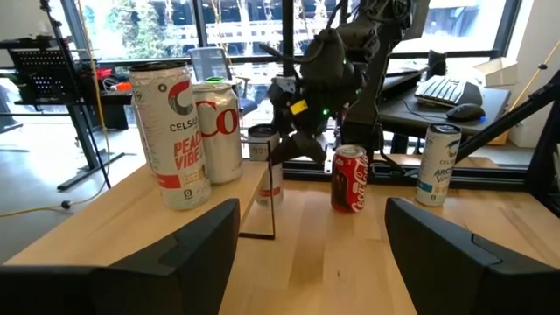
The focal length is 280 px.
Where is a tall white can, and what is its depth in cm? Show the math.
Pixel: (169, 130)
Edge pixels: (156, 62), (184, 209)
Span in the image = sqrt((184 - 156)^2 + (209 - 62)^2) = 150 px
Physical span: about 15.8 cm
Distance from the camera = focal length * physical span / span in the image = 280 * 15.8 / 150 = 29.5 cm
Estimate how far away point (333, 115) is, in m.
0.47
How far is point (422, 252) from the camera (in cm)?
8.0
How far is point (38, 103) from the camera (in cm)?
206.0
